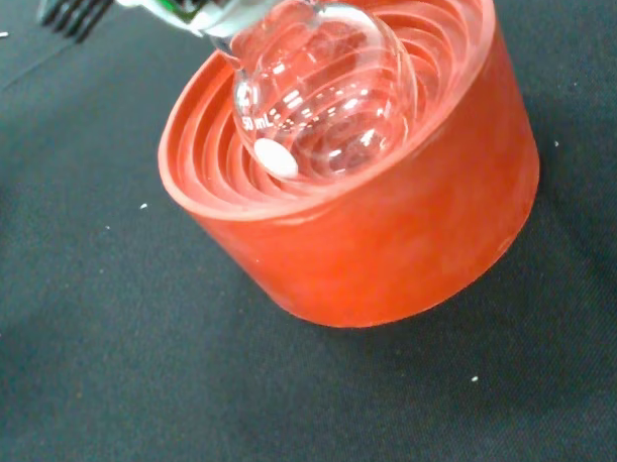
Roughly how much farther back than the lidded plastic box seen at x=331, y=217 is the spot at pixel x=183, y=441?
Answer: lidded plastic box not visible
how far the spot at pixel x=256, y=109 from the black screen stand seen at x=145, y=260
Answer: black screen stand not found
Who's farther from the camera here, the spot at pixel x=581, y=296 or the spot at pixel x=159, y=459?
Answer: the spot at pixel x=159, y=459
